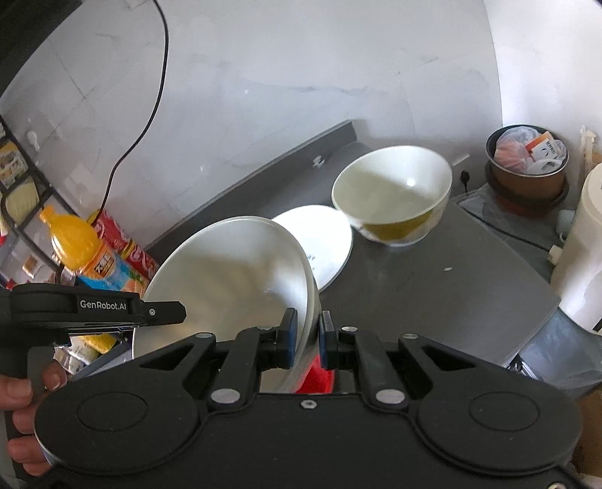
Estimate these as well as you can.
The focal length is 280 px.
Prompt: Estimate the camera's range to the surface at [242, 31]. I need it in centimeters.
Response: ~38 cm.

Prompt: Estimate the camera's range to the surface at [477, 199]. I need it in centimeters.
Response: ~65 cm.

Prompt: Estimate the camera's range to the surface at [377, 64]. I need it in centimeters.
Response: ~50 cm.

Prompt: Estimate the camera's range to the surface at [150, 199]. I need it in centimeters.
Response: ~51 cm.

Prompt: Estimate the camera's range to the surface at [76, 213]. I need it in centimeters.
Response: ~44 cm.

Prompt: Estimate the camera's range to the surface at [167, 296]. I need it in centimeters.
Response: ~19 cm.

